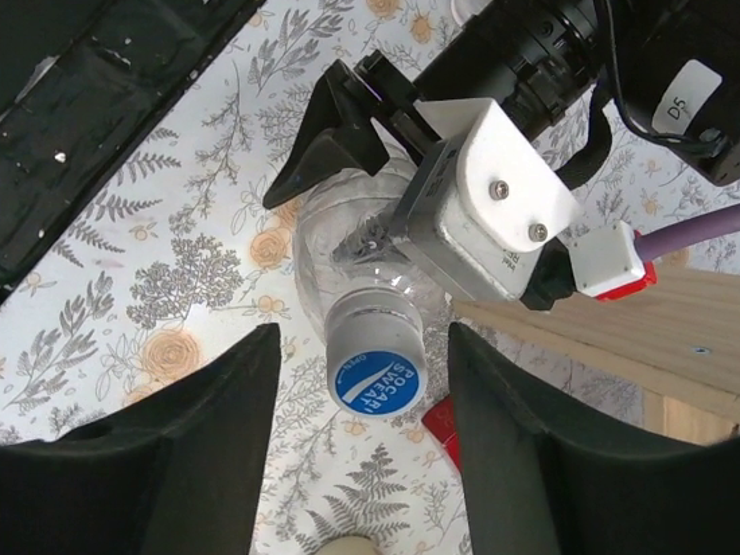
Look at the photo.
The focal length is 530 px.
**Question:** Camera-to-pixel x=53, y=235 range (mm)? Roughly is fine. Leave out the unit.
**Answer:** 350

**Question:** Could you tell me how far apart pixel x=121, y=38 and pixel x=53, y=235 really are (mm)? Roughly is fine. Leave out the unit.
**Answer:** 140

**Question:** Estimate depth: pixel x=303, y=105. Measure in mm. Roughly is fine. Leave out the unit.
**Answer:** 395

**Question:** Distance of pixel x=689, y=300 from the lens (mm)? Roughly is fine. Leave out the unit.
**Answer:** 373

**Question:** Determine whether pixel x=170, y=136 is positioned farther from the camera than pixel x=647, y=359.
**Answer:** yes

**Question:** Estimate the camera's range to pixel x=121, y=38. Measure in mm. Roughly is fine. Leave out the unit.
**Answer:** 348

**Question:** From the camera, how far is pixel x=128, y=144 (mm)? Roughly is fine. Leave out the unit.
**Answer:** 359

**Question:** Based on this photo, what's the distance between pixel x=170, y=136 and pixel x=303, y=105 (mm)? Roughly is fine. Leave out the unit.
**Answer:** 99

